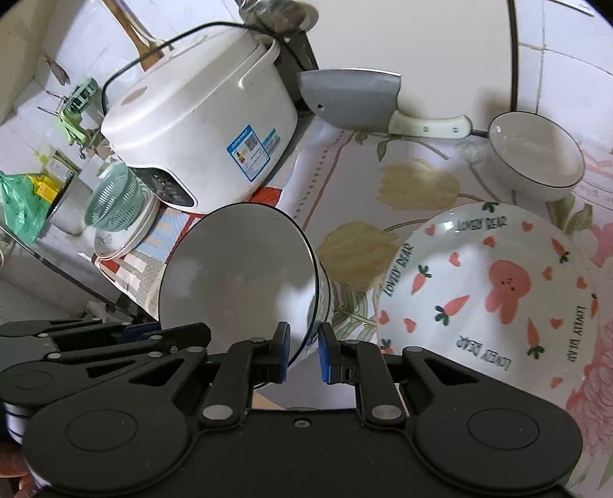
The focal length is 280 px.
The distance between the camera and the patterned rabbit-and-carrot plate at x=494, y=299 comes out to 201mm.
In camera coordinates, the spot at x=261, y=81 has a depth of 306mm.
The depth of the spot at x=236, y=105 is 291mm.
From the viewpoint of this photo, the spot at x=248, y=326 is 191mm away.
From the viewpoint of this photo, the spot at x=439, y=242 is 231mm away.
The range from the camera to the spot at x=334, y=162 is 361mm.
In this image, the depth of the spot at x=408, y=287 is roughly 230mm.
